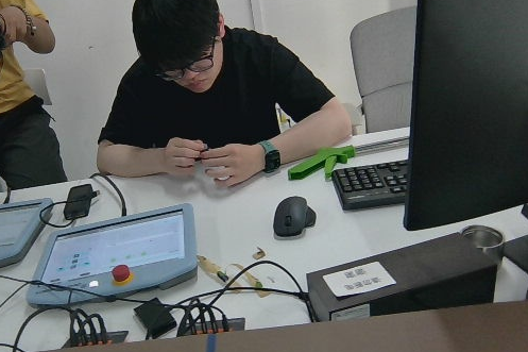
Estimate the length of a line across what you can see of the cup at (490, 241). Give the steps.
Actual span: about 5.7 cm
Endpoints: (472, 226), (503, 253)
Span in the image = sqrt((503 - 472)^2 + (253 - 226)^2) = 41 px
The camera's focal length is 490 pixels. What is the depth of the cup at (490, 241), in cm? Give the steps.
Depth = focal length * actual span / span in the image = 490 * 5.7 / 41 = 68.1 cm
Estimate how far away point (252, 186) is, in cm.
105.5
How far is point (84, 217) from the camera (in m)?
1.090
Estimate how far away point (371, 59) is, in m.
1.674
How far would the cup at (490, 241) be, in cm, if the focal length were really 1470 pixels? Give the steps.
Depth = focal length * actual span / span in the image = 1470 * 5.7 / 41 = 204.4 cm
